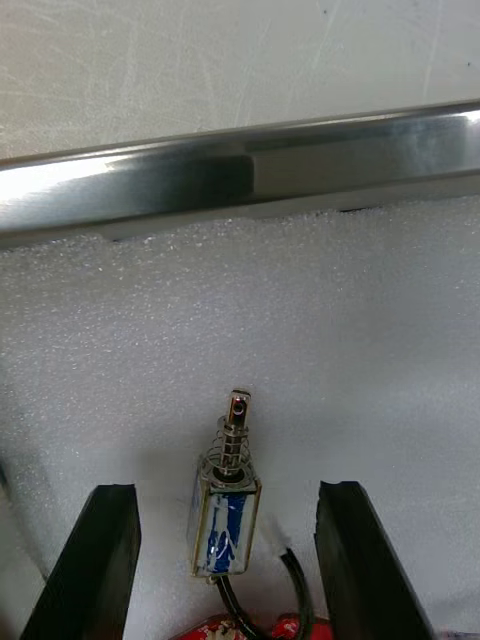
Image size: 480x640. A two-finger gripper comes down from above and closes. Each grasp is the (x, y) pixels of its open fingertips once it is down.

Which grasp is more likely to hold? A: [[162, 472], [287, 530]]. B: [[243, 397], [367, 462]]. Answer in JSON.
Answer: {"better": "A", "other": "misses"}

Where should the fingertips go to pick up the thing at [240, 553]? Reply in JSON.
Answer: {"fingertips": [[155, 490], [290, 496]]}

